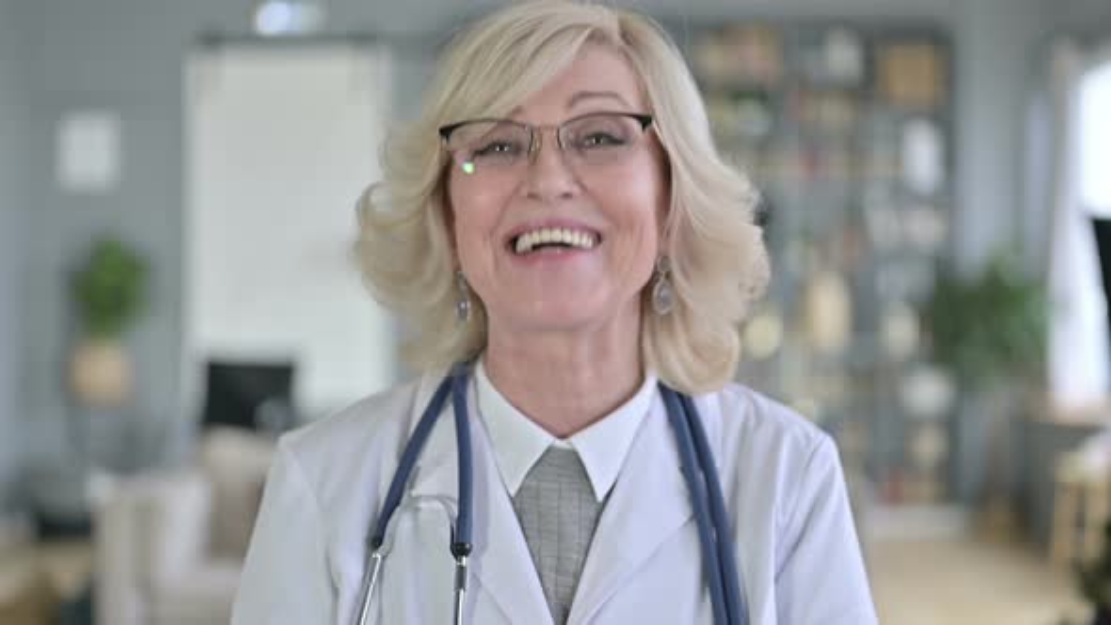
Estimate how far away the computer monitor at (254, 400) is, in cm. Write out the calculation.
Opposite edges: (202, 408), (294, 408)
Real span ≈ 35.6 cm
Apparent span = 294 - 202 = 92 px
Focal length ≈ 1140 px
Depth = focal length * real span / apparent span = 1140 * 35.6 / 92 = 441.1 cm
